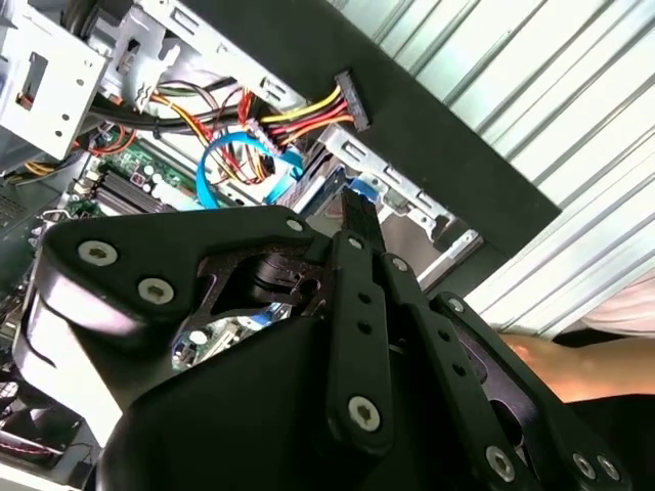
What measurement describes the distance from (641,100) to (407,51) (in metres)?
0.209

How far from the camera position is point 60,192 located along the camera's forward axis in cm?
38.6

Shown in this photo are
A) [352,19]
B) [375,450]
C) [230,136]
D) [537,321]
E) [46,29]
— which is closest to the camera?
[375,450]

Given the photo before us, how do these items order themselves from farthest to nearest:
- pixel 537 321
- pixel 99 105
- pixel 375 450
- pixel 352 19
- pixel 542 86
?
1. pixel 537 321
2. pixel 542 86
3. pixel 352 19
4. pixel 99 105
5. pixel 375 450

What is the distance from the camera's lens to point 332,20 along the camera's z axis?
0.164 m

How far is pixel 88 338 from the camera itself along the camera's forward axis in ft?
0.227

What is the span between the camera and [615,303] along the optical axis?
0.664m

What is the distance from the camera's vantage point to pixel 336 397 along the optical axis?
0.064m

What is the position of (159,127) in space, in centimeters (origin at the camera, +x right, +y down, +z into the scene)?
(-12.6, -8.8, 30.5)

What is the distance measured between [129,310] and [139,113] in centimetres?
27.6

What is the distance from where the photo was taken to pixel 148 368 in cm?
7.2

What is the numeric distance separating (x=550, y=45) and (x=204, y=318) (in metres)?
0.358

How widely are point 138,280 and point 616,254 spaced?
48.6 centimetres

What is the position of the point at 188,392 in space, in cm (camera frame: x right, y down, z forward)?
(-2.1, 2.3, 6.2)

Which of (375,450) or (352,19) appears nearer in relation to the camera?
(375,450)

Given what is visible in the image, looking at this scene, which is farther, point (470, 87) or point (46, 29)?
point (470, 87)

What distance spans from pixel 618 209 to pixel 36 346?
472 mm

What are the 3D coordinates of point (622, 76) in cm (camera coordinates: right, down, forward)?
(24.9, -14.1, 33.6)

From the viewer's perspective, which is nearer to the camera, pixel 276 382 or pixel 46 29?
pixel 276 382

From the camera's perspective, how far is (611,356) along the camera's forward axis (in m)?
0.469

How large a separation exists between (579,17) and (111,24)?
1.146ft

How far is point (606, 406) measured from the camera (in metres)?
0.601

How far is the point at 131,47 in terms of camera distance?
27.8cm
